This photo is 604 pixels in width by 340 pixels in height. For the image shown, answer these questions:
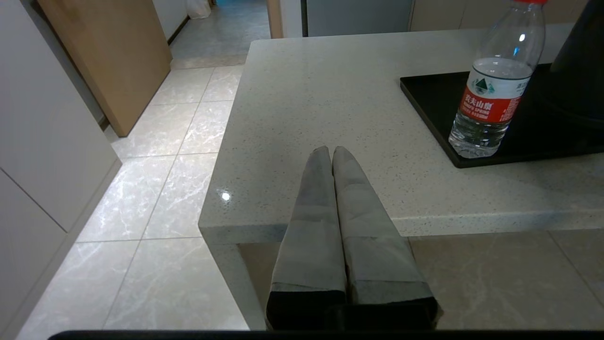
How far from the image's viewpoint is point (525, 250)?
1.210 metres

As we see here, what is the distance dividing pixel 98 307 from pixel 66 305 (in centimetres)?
13.9

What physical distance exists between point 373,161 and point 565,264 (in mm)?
1205

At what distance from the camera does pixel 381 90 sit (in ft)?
2.018

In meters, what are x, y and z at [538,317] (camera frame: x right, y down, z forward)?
(0.814, 0.497, 1.044)

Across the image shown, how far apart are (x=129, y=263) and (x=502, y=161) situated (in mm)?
1443

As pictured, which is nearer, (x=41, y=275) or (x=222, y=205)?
(x=222, y=205)

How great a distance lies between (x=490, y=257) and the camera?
1199 mm

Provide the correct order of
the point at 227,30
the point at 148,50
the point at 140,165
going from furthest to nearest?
the point at 227,30 > the point at 148,50 > the point at 140,165

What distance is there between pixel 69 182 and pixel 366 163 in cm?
154.2

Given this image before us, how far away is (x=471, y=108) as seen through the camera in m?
0.405

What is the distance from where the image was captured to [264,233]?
395 millimetres

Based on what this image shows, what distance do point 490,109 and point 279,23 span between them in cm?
214.1

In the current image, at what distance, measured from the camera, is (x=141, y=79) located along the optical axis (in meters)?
2.305

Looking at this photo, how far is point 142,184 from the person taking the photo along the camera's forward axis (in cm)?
170.5

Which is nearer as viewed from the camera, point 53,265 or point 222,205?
point 222,205

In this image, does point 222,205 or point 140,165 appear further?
point 140,165

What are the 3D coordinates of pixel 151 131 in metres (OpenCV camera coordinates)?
(-1.034, -0.281, 2.106)

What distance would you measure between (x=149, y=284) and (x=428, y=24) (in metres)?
1.988

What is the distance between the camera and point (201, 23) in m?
3.794

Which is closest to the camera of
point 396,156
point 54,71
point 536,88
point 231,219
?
point 231,219

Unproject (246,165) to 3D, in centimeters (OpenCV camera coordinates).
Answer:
(-8.5, -1.2, 47.3)

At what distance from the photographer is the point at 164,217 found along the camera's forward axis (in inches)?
59.94
